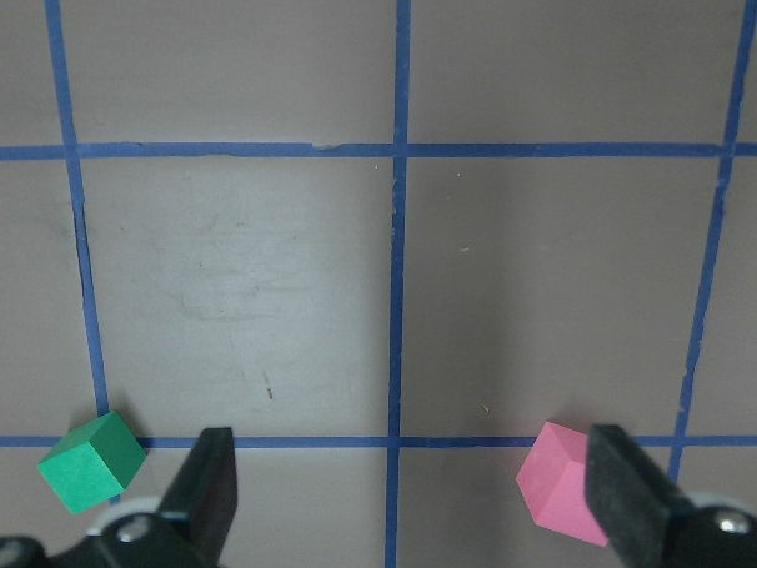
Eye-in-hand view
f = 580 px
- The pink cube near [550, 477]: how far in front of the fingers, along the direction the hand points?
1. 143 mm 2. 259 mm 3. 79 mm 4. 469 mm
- 2
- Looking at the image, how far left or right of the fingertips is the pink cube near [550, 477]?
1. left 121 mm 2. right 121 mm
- 2
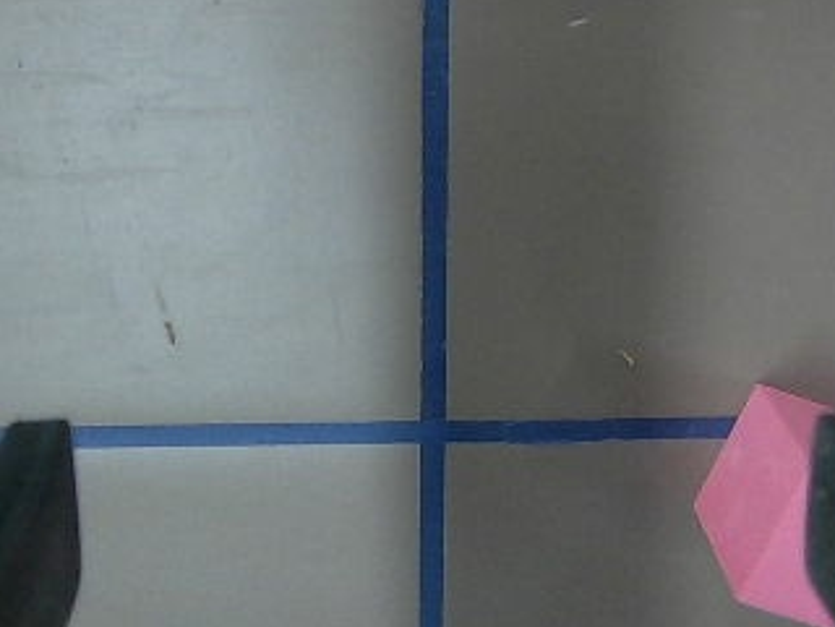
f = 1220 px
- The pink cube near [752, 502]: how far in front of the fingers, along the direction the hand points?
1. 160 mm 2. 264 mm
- 2
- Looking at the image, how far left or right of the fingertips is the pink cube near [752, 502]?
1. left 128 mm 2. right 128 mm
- 2
